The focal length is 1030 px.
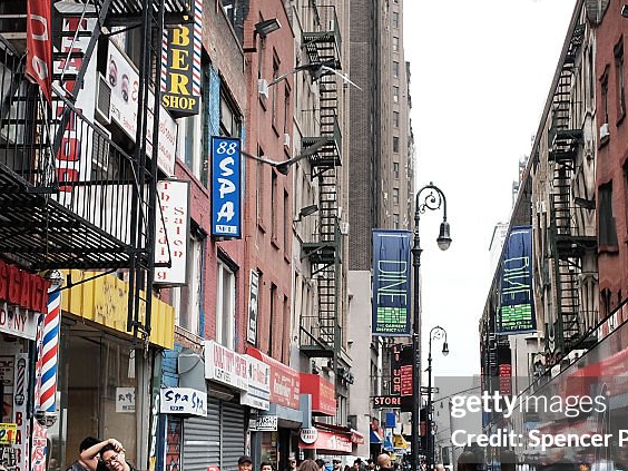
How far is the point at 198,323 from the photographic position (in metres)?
22.5

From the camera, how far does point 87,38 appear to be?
14604 millimetres

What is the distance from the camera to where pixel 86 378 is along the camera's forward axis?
16958 millimetres

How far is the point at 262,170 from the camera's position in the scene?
29.9 meters

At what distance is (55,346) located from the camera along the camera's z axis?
12323mm

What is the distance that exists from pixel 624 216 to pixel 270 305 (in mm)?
23975

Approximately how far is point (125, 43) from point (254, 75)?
11383 millimetres

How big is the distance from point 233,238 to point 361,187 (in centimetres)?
5618

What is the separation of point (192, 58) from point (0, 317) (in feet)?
27.8

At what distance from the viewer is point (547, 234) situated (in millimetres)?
11520

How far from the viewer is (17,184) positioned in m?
9.30

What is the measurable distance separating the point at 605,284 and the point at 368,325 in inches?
2726

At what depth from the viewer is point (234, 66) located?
26332 mm

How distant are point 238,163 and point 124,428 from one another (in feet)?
24.9

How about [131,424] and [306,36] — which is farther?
[306,36]

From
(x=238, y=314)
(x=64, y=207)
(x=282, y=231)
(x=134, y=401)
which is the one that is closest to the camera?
(x=64, y=207)

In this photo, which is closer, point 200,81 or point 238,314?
point 200,81

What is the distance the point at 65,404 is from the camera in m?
15.6

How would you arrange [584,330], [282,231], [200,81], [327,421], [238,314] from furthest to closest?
1. [327,421]
2. [282,231]
3. [238,314]
4. [200,81]
5. [584,330]

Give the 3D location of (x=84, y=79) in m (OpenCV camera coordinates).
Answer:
(-3.07, -2.07, 13.90)

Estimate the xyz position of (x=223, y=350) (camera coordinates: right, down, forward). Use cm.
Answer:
(-201, 254, 2272)

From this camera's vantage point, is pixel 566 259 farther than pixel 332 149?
No

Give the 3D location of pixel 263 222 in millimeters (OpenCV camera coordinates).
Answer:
(-1472, -382, 29989)
